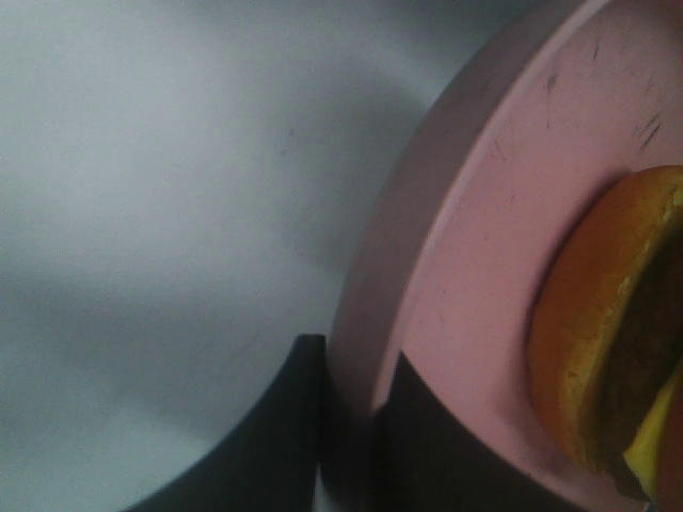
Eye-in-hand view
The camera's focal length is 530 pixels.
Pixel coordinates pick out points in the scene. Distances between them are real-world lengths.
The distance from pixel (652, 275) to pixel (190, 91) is 17.4 centimetres.
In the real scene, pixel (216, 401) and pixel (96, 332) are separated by 7.6 centimetres, point to point.
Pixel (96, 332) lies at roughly 21.9 centimetres from the camera.
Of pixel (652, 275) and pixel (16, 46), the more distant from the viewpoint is pixel (16, 46).
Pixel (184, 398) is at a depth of 25.5 centimetres.
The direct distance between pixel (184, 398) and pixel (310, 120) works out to 14.6 centimetres.
